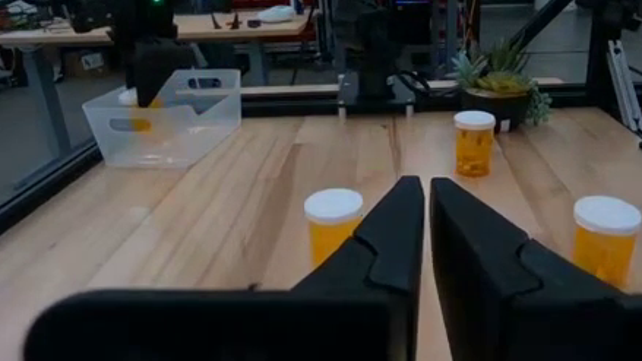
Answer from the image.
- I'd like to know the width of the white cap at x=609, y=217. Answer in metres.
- It's about 0.047 metres across.
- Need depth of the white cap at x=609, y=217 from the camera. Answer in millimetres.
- About 337 millimetres from the camera.
